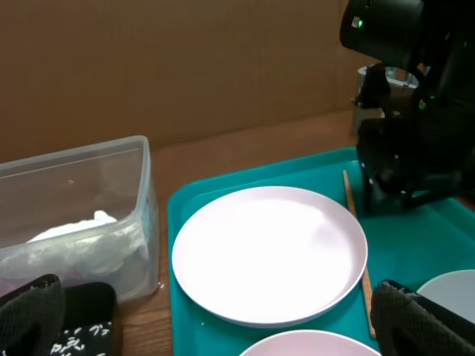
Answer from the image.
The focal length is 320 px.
end effector aim correction toward the small pinkish-white round plate at (294, 341) - 5 cm right, 11 cm down
the big white plate at (270, 248) distance from viewpoint - 33 cm
forward distance from the jaw tips along the gripper's axis to the small pinkish-white round plate at (294, 341) - 6 cm
required lateral move for the big white plate at (270, 248) - right
